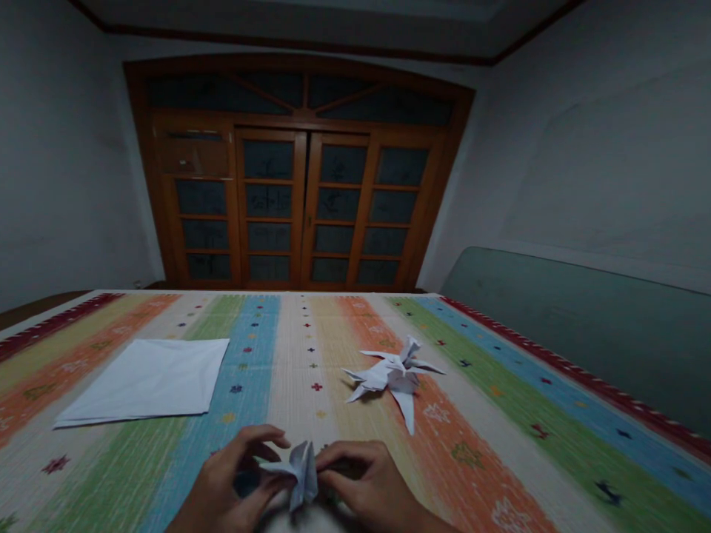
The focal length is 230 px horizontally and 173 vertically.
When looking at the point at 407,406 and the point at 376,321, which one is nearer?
the point at 407,406

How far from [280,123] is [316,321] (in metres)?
1.984

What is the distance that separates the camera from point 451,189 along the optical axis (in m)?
2.268

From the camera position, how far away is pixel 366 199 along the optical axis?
2.156 m

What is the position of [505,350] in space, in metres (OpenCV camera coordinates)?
(0.377, 0.291, 0.689)

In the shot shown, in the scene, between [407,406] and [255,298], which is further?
[255,298]

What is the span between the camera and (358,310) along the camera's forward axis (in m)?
0.801

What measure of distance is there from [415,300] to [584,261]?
1029 millimetres

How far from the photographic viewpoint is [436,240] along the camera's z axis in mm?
2518

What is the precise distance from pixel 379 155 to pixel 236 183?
124.7 cm

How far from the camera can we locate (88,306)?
567 mm

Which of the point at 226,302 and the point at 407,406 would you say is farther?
the point at 226,302

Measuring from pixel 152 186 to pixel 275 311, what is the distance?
207.5cm

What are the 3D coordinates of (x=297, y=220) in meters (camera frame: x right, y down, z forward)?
(-0.541, -0.566, 2.067)

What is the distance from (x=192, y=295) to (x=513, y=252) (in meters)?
1.956

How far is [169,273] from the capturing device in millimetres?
2048

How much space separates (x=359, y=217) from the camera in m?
2.263

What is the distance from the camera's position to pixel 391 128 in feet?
6.533

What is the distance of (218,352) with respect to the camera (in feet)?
1.524

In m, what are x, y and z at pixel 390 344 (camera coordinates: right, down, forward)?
(0.083, 0.265, 0.618)

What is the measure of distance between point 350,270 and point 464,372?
6.635ft
